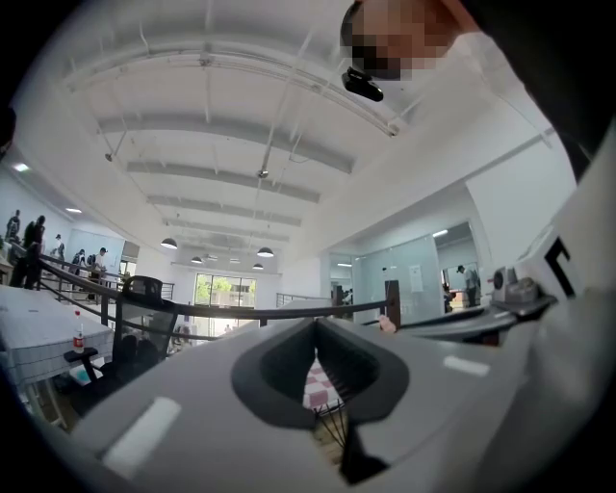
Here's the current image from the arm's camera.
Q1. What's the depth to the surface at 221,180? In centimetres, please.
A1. ~301.5 cm

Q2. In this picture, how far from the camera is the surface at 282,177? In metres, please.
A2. ~3.292 m

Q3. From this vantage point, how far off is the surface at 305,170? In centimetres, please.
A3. ~312.2 cm

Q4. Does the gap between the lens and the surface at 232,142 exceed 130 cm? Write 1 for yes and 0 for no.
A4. 1

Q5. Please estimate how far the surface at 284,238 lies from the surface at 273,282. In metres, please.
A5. ~2.045 m

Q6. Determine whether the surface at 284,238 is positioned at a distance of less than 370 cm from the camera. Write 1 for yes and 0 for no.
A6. 0

